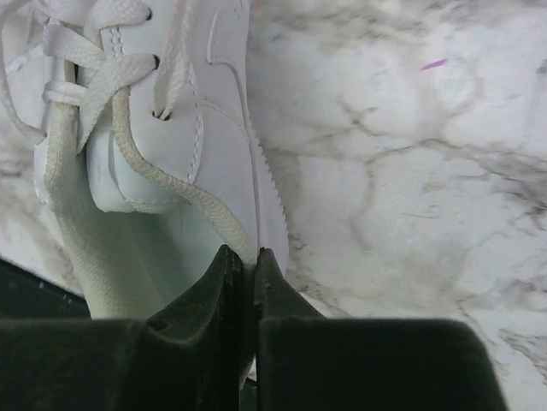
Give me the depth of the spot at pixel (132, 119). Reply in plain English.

Relative to the camera, the spot at pixel (132, 119) sits at a depth of 11.5 cm.

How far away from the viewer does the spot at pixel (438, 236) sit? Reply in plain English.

From the look of it, the spot at pixel (438, 236) is 21.3 cm from the camera.

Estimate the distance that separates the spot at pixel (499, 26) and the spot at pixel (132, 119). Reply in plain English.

The estimated distance from the spot at pixel (132, 119) to the spot at pixel (499, 26) is 17.4 cm.

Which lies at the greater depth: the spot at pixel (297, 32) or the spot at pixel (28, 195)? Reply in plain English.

Of the spot at pixel (297, 32) and the spot at pixel (28, 195), the one farther from the camera is the spot at pixel (28, 195).

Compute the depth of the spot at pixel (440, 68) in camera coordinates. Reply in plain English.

Relative to the camera, the spot at pixel (440, 68) sits at a depth of 18.7 cm.

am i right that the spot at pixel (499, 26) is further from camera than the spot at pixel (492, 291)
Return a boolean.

false

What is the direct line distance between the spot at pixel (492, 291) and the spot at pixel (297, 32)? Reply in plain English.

Between the spot at pixel (492, 291) and the spot at pixel (297, 32), the distance is 18.3 cm.

